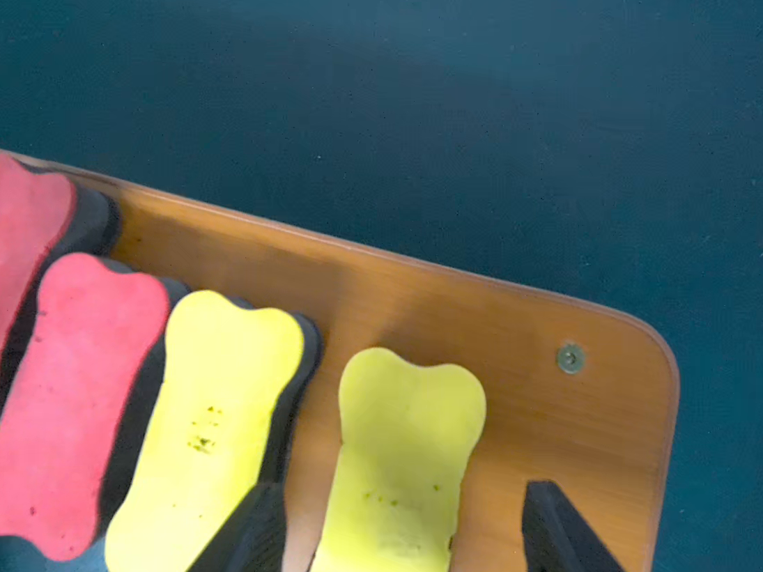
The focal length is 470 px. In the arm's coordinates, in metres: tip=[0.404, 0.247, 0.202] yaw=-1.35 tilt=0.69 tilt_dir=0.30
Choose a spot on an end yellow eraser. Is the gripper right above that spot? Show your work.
End yellow eraser: pixel (396, 442)
Going straight down, the gripper lands at: (410, 498)
Error right in the image ≈ -0.004 m
Error up in the image ≈ 0.011 m
Image right, in the arm's axes = (cos(yaw), sin(yaw)) = (cos(-1.35), sin(-1.35)) = (0.219, -0.976)
Image up, in the arm's axes = (-sin(yaw), cos(yaw)) = (0.976, 0.219)
Move = error right × image right + error up × image up = -0.004 × (0.219, -0.976) + 0.011 × (0.976, 0.219) = (0.010, 0.006) m
New position = tip + move = (0.404, 0.247) + (0.010, 0.006) = (0.414, 0.253) m
Distance to move = √(0.010² + 0.006²) = 0.012 m
Lined up (within 0.02 m)? 0.012 < 0.02, so yes
